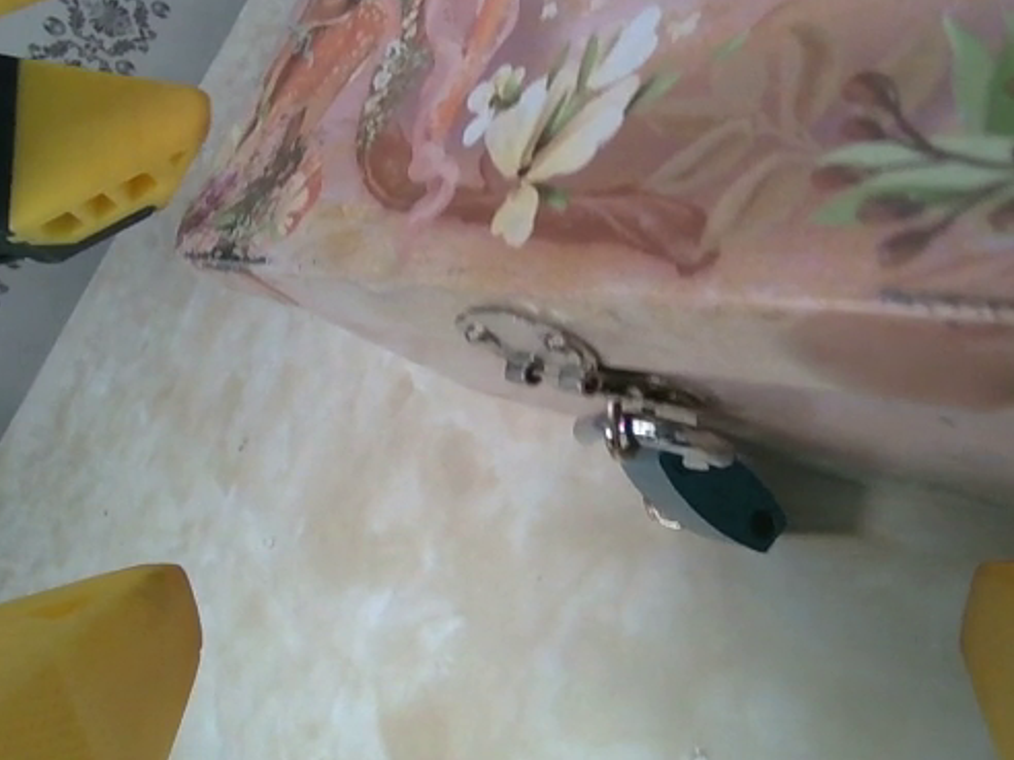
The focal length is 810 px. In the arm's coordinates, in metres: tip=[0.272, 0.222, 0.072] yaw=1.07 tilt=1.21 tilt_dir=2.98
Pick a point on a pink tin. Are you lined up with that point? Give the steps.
Pink tin: pixel (804, 44)
Spot straight below the gripper: (834, 683)
Error right in the image ≈ 0.048 m (measured parallel to the ground, though from here the point appears left of the landing spot)
Error up in the image ≈ 0.038 m
Image right, in the arm's axes = (cos(yaw), sin(yaw)) = (cos(1.07), sin(1.07)) = (0.480, 0.877)
Image up, in the arm's axes = (-sin(yaw), cos(yaw)) = (-0.877, 0.480)
Move = error right · image right + error up · image up = 0.048 · (0.480, 0.877) + 0.038 · (-0.877, 0.480) = (-0.010, 0.060) m
Goal = tip + move = (0.272, 0.222) + (-0.010, 0.060) = (0.262, 0.282) m
Distance to move = √((-0.010)² + 0.060²) = 0.061 m
Lined up (within 0.02 m)? 0.061 ≥ 0.02, so no
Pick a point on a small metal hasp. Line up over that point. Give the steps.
Small metal hasp: pixel (536, 349)
Spot straight below the gripper: (834, 683)
Error right in the image ≈ -0.004 m
Error up in the image ≈ 0.034 m
Image right, in the arm's axes = (cos(yaw), sin(yaw)) = (cos(1.07), sin(1.07)) = (0.480, 0.877)
Image up, in the arm's axes = (-sin(yaw), cos(yaw)) = (-0.877, 0.480)
Move = error right · image right + error up · image up = -0.004 · (0.480, 0.877) + 0.034 · (-0.877, 0.480) = (-0.032, 0.013) m
Goal = tip + move = (0.272, 0.222) + (-0.032, 0.013) = (0.240, 0.235) m
Distance to move = √((-0.032)² + 0.013²) = 0.035 m
Lined up before the move (within 0.02 m)? 0.035 ≥ 0.02, so no
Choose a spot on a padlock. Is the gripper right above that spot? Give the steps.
Padlock: pixel (701, 491)
Spot straight below the gripper: (834, 683)
Error right in the image ≈ -0.002 m
Error up in the image ≈ 0.024 m
Image right, in the arm's axes = (cos(yaw), sin(yaw)) = (cos(1.07), sin(1.07)) = (0.480, 0.877)
Image up, in the arm's axes = (-sin(yaw), cos(yaw)) = (-0.877, 0.480)
Move = error right · image right + error up · image up = -0.002 · (0.480, 0.877) + 0.024 · (-0.877, 0.480) = (-0.022, 0.010) m
Goal = tip + move = (0.272, 0.222) + (-0.022, 0.010) = (0.250, 0.232) m
Distance to move = √((-0.022)² + 0.010²) = 0.024 m
Lined up (within 0.02 m)? 0.024 ≥ 0.02, so no
